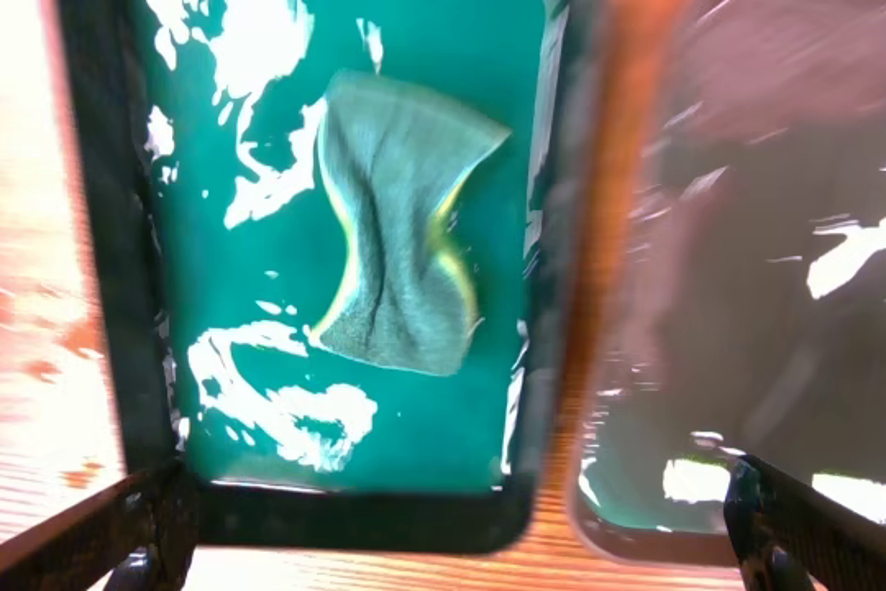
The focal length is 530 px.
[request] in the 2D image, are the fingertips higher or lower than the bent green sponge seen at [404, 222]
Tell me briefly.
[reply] In the 2D image, the fingertips appear lower than the bent green sponge seen at [404, 222].
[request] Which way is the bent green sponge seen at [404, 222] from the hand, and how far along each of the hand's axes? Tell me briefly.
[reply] Head 0.023m left, 0.004m up and 0.136m forward.
